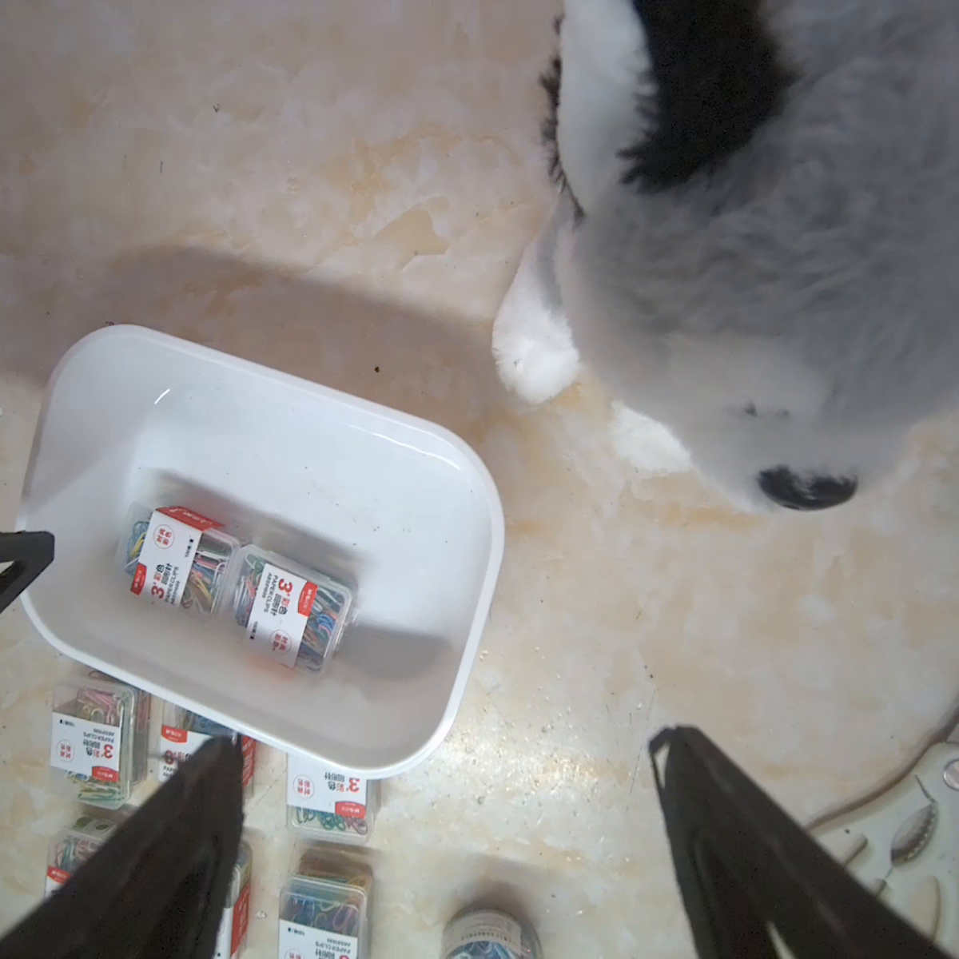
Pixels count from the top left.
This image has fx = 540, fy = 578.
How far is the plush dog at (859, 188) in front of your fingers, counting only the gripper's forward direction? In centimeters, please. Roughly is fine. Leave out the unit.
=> 3
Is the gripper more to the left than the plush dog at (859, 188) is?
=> yes
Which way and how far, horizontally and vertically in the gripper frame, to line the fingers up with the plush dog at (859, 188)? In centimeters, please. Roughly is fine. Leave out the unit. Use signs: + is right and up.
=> (6, 9)
